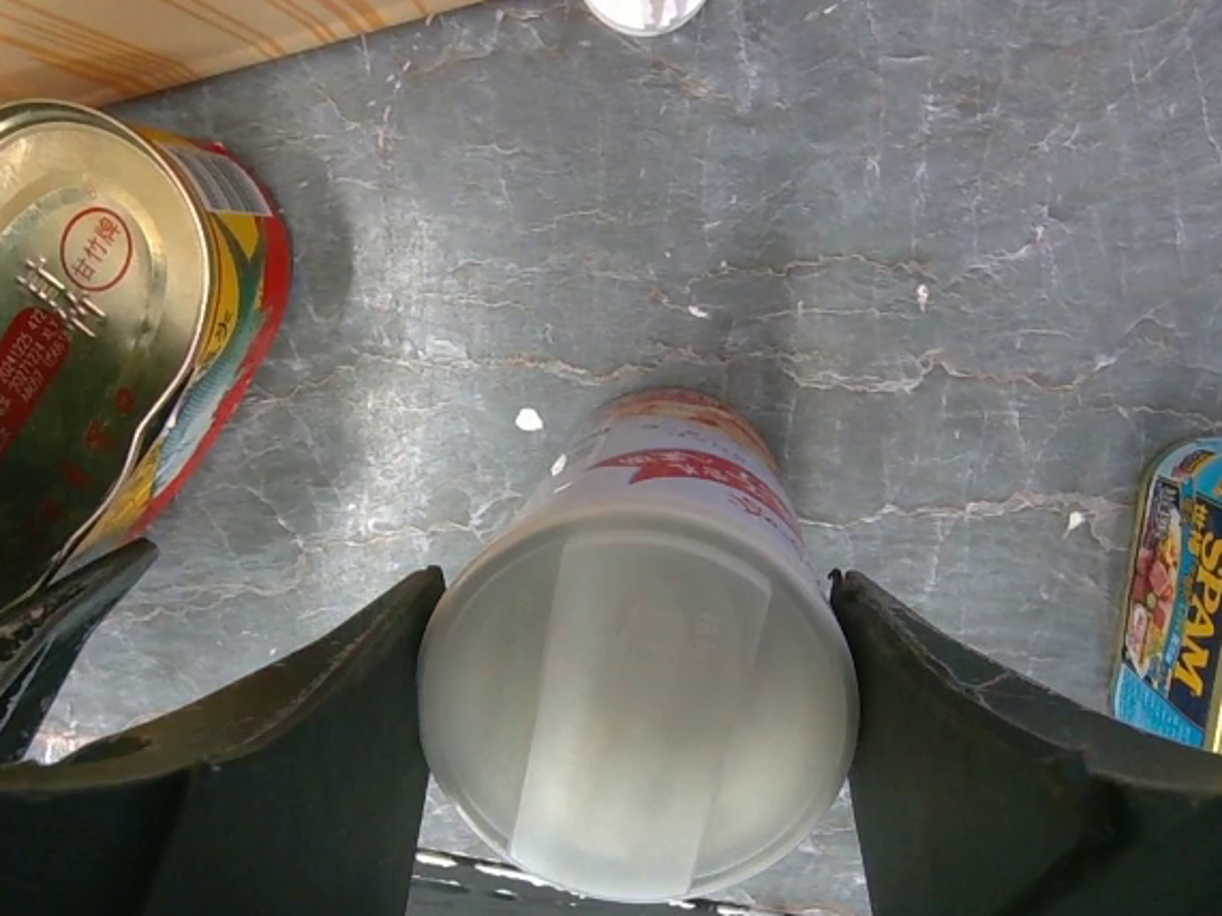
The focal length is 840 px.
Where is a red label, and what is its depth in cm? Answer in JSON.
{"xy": [13, 382], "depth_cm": 19.6}
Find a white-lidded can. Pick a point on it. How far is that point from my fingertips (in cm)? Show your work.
Where the fingertips would meet: at (638, 602), depth ≈ 14.9 cm
White-lidded can: at (640, 692), depth ≈ 11.7 cm
Forward = object depth - fingertip depth = 11.7 - 14.9 = -3.2 cm
Right of the fingertips ≈ 0.1 cm
Down from the fingertips ≈ 0.9 cm
Straight-line distance = sqrt(forward^2 + right^2 + down^2) = sqrt((-3.2)^2 + 0.1^2 + 0.9^2) = 3.3 cm
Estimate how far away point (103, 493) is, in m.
0.20
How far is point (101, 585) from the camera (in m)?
0.21
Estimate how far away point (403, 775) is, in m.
0.12
